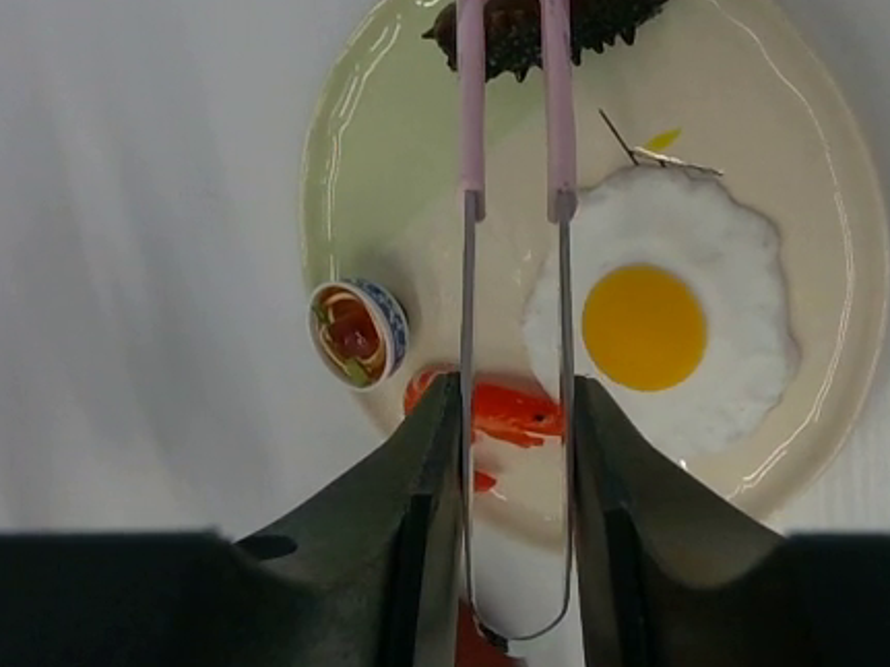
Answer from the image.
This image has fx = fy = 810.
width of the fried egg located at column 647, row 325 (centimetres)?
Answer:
6.4 centimetres, roughly.
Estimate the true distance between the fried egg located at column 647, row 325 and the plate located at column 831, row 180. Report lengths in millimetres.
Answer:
~67 millimetres
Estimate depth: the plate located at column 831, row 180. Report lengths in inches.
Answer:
Estimated at 8.6 inches.
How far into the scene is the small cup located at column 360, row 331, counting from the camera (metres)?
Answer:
0.286 metres, roughly.
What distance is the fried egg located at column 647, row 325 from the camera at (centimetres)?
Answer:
Estimated at 24.5 centimetres.
